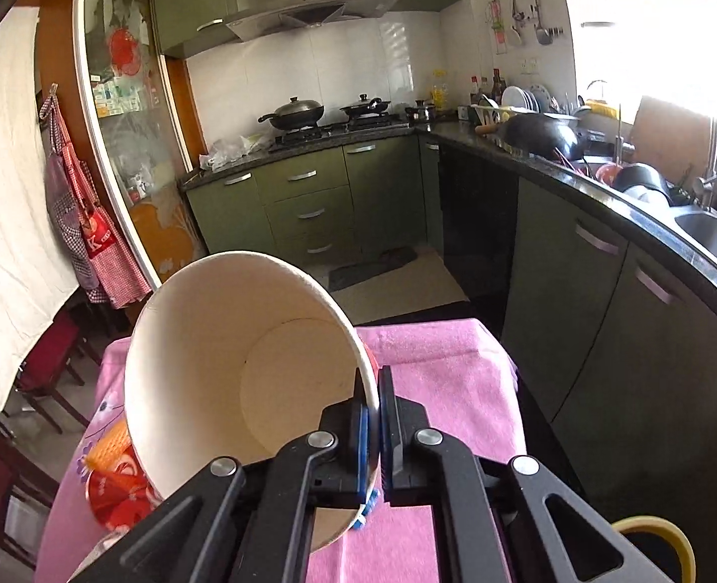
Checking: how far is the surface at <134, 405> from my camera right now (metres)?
0.115 m

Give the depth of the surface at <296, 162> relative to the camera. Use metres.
1.470 m

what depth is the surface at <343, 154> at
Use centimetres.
148.0 cm

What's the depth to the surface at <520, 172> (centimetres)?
71.1 cm

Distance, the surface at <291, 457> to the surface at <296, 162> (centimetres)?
159.8 cm

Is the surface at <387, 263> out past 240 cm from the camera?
no

